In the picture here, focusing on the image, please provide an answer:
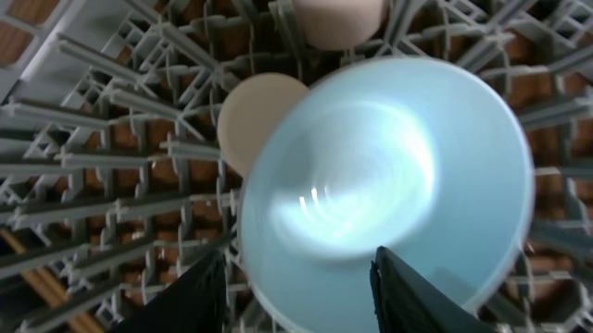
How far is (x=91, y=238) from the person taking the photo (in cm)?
28.8

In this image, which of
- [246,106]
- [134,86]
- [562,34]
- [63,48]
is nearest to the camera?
[246,106]

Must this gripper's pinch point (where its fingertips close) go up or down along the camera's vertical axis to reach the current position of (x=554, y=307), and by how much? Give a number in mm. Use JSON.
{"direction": "down", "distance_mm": 73}

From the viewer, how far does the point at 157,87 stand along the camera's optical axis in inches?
10.69

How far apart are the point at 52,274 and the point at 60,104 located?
0.526 feet

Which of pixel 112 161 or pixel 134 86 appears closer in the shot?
pixel 112 161

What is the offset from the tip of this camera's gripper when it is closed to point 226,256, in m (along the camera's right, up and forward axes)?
(-0.057, -0.043, 0.159)

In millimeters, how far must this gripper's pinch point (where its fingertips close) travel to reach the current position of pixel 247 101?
98

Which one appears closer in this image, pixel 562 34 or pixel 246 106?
pixel 246 106

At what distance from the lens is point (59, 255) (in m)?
0.26

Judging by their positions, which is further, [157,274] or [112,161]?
[157,274]

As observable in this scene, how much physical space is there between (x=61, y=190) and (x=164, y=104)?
155mm

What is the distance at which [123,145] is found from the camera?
0.28 m

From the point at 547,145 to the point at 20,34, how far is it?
406mm

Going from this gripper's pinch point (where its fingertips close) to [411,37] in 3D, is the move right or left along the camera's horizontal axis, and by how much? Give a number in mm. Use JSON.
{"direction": "right", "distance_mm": 91}

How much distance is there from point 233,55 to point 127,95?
0.10 m

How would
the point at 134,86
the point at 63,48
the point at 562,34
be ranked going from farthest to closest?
the point at 134,86
the point at 562,34
the point at 63,48

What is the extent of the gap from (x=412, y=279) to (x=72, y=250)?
30.7 cm

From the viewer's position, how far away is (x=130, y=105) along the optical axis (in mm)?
205

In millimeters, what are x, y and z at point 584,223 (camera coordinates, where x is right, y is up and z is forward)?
(196, -39, 202)

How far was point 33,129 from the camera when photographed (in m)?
0.28

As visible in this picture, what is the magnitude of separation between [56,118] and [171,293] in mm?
234

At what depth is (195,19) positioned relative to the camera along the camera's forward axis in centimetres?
27.1

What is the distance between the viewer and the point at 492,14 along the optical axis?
0.22 metres

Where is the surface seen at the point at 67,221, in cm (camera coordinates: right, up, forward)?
(-21.5, -5.4, 28.2)

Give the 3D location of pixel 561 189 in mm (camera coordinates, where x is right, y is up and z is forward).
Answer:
(201, -18, 224)

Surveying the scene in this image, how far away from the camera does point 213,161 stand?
262 mm
